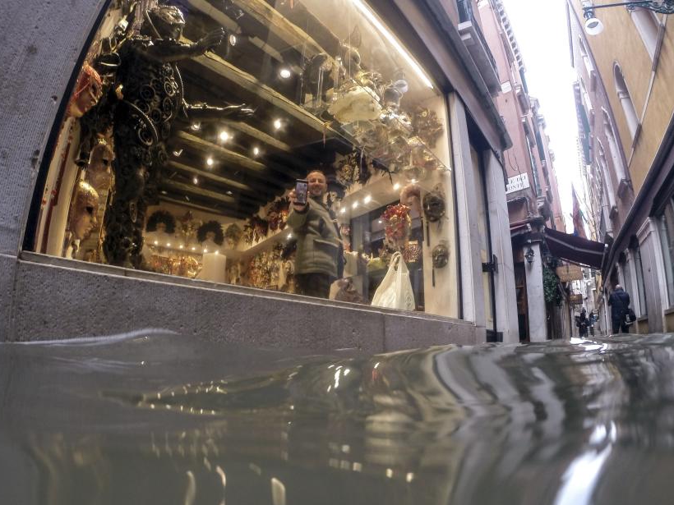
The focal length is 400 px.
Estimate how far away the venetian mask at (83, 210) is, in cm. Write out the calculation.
Edge pixels: (89, 183), (74, 238)
Physical size ≈ 31.2 cm
Size in pixels = √((89 − 74)² + (238 − 183)²) = 57 px
Distance = focal length × physical size / size in pixels = 400 × 31.2 / 57 = 218.9 cm
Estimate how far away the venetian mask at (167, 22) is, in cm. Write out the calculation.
Edge pixels: (150, 22), (185, 22)
Physical size ≈ 20.8 cm
Size in pixels = 185 − 150 = 35 px
Distance = focal length × physical size / size in pixels = 400 × 20.8 / 35 = 237.7 cm
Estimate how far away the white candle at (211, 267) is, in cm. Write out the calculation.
Edge pixels: (216, 251), (216, 282)
Physical size ≈ 19.5 cm
Size in pixels = 282 − 251 = 31 px
Distance = focal length × physical size / size in pixels = 400 × 19.5 / 31 = 251.6 cm
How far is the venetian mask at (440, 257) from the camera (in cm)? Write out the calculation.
Edge pixels: (441, 242), (441, 268)
Physical size ≈ 32.3 cm
Size in pixels = 268 − 242 = 26 px
Distance = focal length × physical size / size in pixels = 400 × 32.3 / 26 = 496.9 cm
